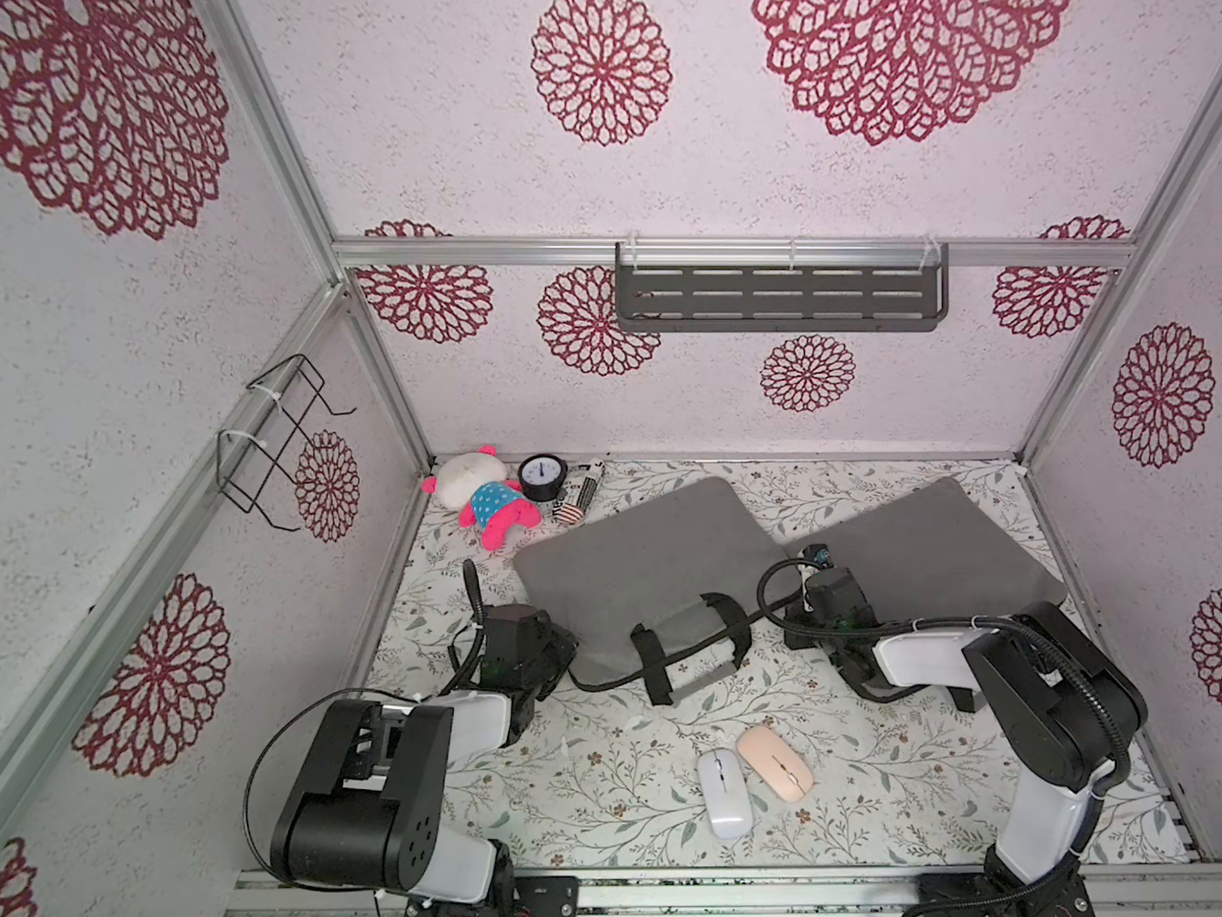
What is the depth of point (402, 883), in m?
0.437
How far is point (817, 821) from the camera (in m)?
0.825
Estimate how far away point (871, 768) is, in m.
0.866
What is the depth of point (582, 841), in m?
0.809
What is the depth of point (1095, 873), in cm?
79.1
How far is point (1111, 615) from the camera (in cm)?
106.1
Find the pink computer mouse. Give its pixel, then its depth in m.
(771, 758), 0.850 m
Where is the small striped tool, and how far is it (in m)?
(578, 497), 1.130 m
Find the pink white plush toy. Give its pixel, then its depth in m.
(480, 484), 1.107 m
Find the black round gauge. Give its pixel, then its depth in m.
(542, 478), 1.169 m
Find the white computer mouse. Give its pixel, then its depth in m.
(725, 796), 0.825 m
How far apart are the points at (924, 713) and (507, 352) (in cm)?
88.3
